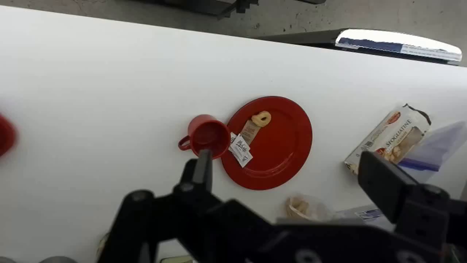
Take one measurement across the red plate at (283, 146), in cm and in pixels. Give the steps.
Physical size: about 25.9 cm
Opposite edges: (259, 190), (276, 96)
Size in pixels = sqrt((276 - 259)^2 + (190 - 96)^2) = 96 px
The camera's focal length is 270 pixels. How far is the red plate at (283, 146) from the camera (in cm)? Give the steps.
Depth = focal length * physical size / size in pixels = 270 * 25.9 / 96 = 72.8 cm
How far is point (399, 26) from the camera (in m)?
1.91
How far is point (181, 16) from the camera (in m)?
1.49
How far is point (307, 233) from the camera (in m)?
0.09
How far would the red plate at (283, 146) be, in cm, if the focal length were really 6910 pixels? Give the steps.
Depth = focal length * physical size / size in pixels = 6910 * 25.9 / 96 = 1864.3 cm
